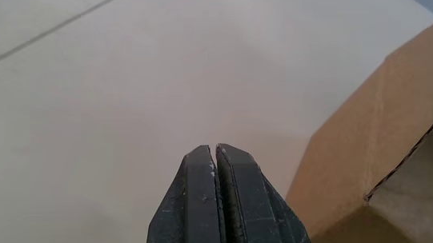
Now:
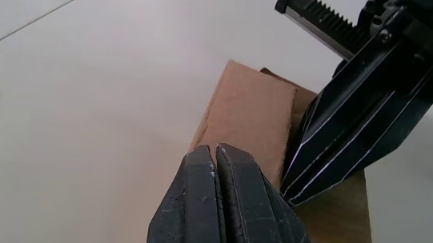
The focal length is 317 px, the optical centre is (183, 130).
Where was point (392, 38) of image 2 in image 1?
out of view
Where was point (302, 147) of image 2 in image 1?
out of view
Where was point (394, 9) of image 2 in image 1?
out of view
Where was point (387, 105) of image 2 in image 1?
out of view
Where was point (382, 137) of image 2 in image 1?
moved
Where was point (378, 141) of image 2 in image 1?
moved
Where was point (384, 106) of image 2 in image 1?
out of view
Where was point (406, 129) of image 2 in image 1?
out of view
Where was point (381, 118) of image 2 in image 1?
out of view
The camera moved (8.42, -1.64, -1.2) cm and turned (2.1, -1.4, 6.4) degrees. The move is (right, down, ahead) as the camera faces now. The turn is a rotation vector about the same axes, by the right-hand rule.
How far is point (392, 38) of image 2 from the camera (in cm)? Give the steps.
In image 1: out of view, so can't triangulate
Estimated depth ~ 11.9 cm
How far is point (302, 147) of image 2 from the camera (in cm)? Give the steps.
In image 1: out of view, so can't triangulate
Estimated depth ~ 10.3 cm
